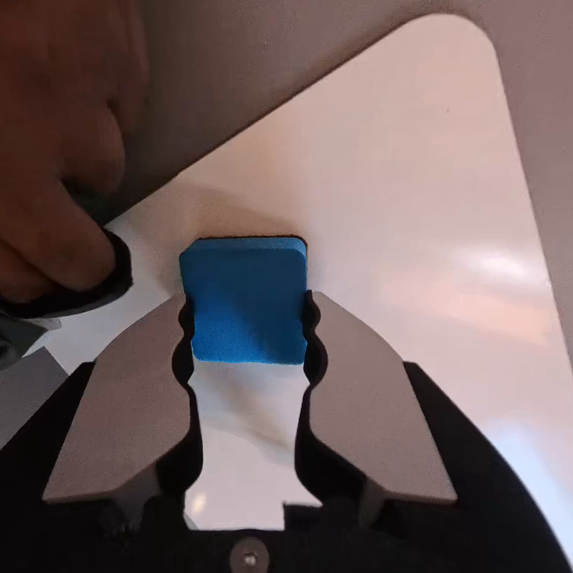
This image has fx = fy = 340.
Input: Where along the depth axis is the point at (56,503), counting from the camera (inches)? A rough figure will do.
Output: About 2 in.
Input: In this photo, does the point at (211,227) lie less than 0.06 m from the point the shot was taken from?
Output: No.
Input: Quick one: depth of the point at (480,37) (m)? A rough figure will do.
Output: About 0.12 m.
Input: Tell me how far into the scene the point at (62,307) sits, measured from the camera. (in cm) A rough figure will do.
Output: About 10 cm.
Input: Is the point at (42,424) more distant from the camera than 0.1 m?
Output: No.
